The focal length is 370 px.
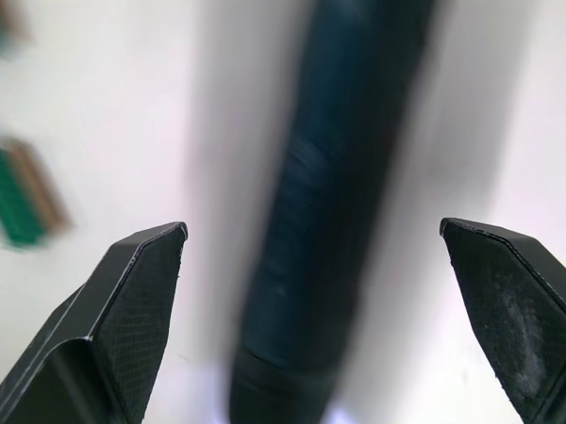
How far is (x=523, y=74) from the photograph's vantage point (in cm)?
10.3

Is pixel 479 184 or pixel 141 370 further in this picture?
pixel 479 184

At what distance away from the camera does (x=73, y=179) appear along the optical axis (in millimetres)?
150

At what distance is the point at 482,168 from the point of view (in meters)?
0.109

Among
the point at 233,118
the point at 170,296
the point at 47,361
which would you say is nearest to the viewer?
the point at 47,361

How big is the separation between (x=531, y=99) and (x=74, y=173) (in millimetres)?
163

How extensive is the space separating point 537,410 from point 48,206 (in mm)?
169

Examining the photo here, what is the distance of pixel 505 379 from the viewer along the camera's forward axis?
75mm

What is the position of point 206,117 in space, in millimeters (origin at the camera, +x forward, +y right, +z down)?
(131, -27, -33)

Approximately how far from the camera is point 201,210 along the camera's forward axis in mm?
136

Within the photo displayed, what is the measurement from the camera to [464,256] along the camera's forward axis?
9.1cm

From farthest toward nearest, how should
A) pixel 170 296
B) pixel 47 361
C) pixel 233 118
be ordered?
pixel 233 118, pixel 170 296, pixel 47 361

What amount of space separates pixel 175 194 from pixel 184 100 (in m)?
0.034

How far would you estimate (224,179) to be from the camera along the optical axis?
0.132 metres

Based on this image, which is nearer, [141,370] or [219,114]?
[141,370]

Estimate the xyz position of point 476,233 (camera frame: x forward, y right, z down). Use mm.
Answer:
(85, 45, 5)

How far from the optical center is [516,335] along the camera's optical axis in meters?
0.071

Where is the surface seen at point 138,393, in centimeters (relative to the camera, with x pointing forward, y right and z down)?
(7.2, -2.8, 3.5)

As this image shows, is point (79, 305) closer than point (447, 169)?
Yes

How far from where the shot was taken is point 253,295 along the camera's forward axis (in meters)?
0.127
